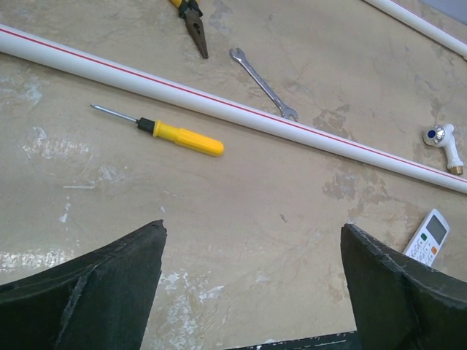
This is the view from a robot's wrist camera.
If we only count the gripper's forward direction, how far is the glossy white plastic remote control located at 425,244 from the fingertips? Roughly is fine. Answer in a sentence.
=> Moving straight along its axis, the tool tip reaches the level of the glossy white plastic remote control located at 425,244 after 0.16 meters.
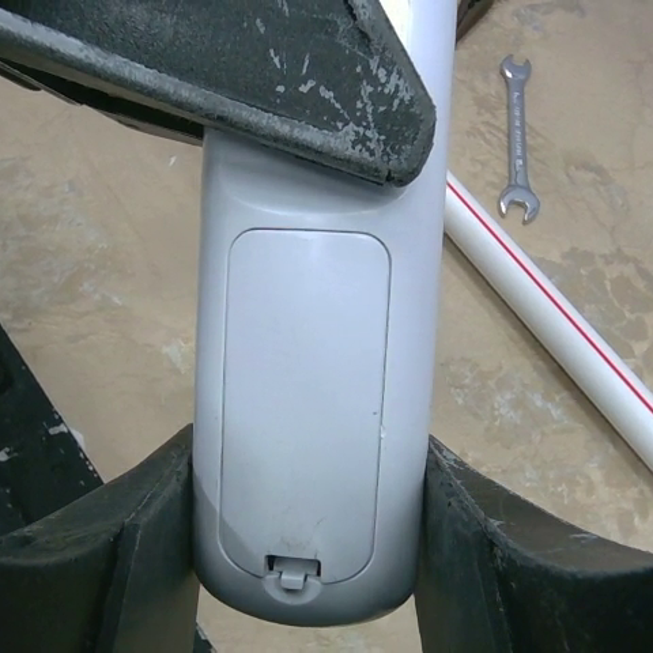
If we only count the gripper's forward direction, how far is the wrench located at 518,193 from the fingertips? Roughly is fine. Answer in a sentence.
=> Moving straight along its axis, the tool tip reaches the level of the wrench located at 518,193 after 0.23 meters.
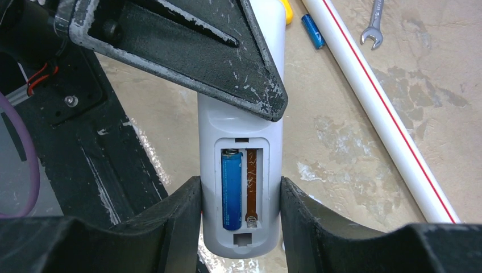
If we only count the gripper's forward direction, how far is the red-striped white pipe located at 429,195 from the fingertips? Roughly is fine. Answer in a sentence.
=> Moving straight along its axis, the tool tip reaches the level of the red-striped white pipe located at 429,195 after 0.04 meters.
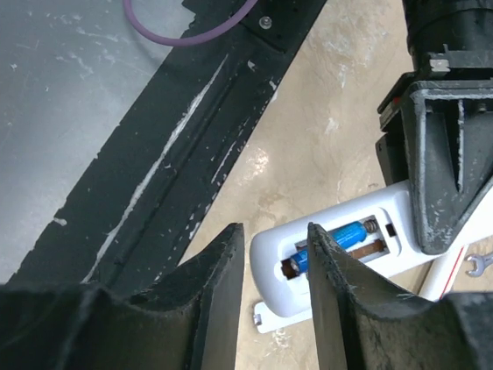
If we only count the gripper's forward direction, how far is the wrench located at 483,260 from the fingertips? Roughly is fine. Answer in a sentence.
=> Moving straight along its axis, the tool tip reaches the level of the wrench located at 483,260 after 0.13 meters.
